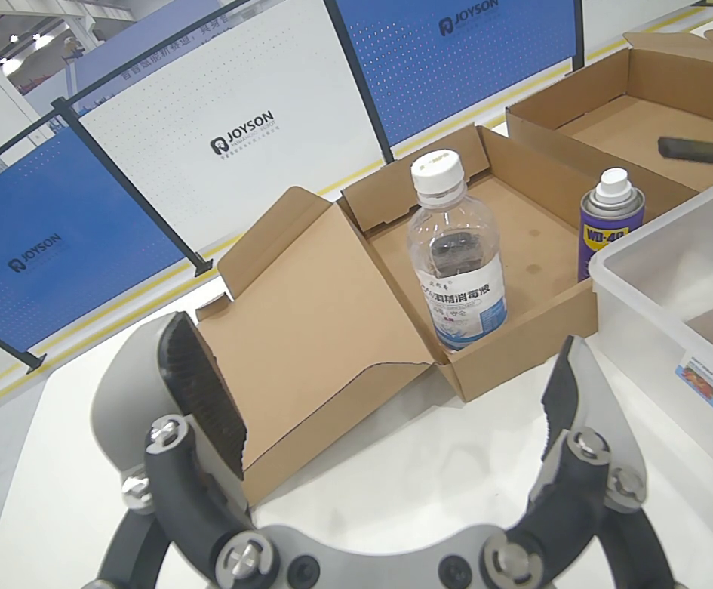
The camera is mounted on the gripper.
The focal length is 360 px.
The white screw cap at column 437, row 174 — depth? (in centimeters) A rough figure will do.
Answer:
21
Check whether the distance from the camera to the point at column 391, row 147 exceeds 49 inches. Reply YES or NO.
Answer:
YES
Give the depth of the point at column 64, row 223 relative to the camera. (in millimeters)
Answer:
2249
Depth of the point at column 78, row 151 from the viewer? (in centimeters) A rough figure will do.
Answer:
207
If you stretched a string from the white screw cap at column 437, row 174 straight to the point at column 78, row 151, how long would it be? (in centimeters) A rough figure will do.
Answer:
255
